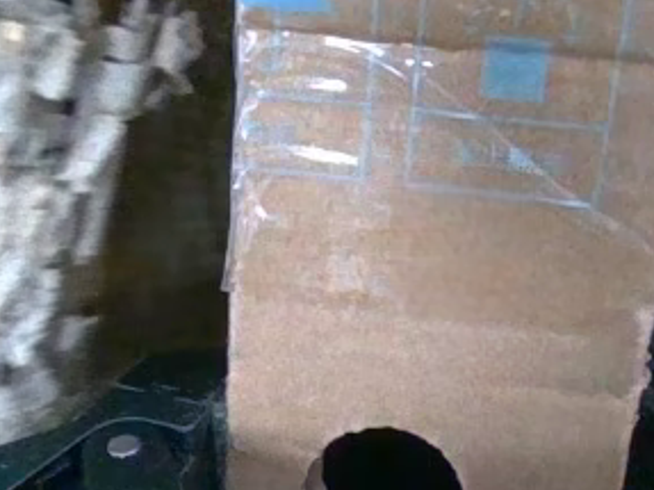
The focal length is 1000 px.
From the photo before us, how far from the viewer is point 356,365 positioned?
0.128m

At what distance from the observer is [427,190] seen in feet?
0.399

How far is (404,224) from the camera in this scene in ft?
0.403

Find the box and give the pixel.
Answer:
[463, 192]

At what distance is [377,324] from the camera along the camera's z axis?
0.126 metres

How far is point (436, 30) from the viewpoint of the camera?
0.117 m

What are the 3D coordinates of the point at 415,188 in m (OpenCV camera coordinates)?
(0.011, -0.007, 0.122)

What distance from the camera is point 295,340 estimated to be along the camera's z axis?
0.421 feet

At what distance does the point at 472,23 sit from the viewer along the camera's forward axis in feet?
0.382

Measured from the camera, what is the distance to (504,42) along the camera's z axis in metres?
0.116
